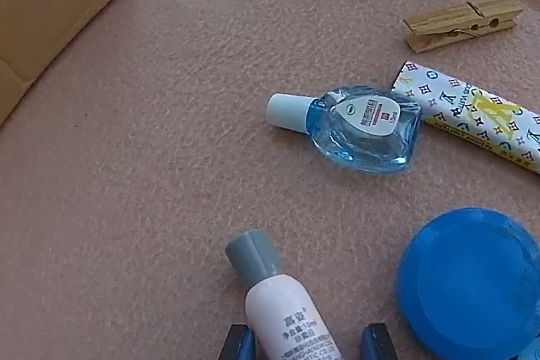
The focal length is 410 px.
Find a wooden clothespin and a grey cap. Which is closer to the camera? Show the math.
Wooden clothespin: pixel (466, 20), depth: about 15.2 cm
Grey cap: pixel (254, 259), depth: about 12.6 cm
Depths: 12.6 < 15.2
Closer to the camera: grey cap
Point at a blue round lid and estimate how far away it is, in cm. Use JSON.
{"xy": [473, 277], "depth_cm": 11.7}
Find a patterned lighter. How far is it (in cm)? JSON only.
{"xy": [480, 116], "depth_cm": 13.7}
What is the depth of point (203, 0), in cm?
19.4
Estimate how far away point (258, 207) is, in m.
0.15
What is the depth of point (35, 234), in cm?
15.8
